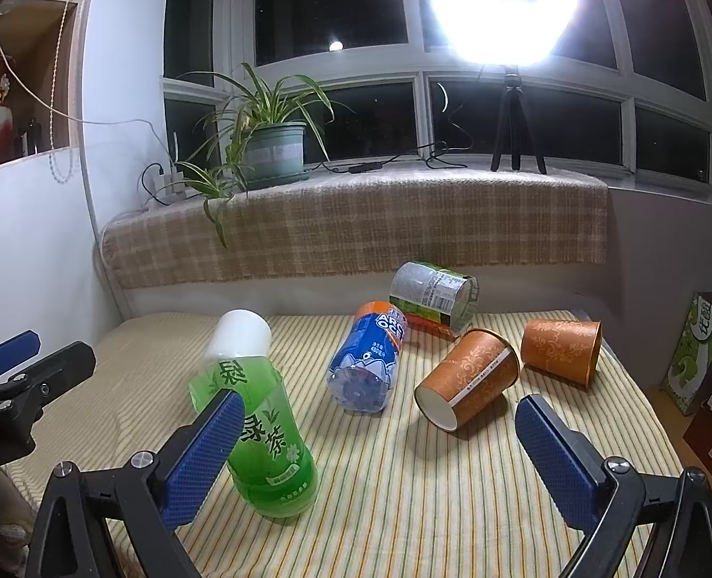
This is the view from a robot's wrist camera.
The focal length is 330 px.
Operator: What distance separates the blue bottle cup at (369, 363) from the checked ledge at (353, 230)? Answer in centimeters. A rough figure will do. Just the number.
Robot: 23
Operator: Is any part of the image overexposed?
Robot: Yes, the lamp at the top
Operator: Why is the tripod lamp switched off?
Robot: The tripod lamp is actually switched on and shining brightly.
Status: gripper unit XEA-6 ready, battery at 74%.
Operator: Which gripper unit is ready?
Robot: XEA-6
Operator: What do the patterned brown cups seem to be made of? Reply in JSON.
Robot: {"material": "paper"}
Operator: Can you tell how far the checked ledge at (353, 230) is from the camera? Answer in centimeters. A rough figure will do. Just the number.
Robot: 47
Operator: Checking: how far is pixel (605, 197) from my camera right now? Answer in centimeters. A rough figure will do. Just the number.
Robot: 38
